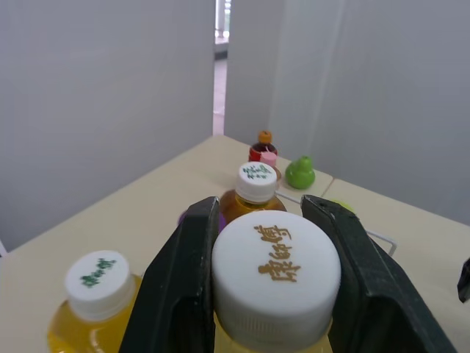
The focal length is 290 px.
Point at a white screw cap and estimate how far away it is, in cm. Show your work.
Position in the image: (276, 266)
Opposite edges: (214, 281), (339, 281)
Size in the image = 339 - 214 = 125 px
Actual size ~ 2.8 cm
Depth = focal length * actual size / size in the image = 290 * 2.8 / 125 = 6.5 cm
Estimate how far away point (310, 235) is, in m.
0.073
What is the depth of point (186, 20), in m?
0.790
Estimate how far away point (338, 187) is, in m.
0.683
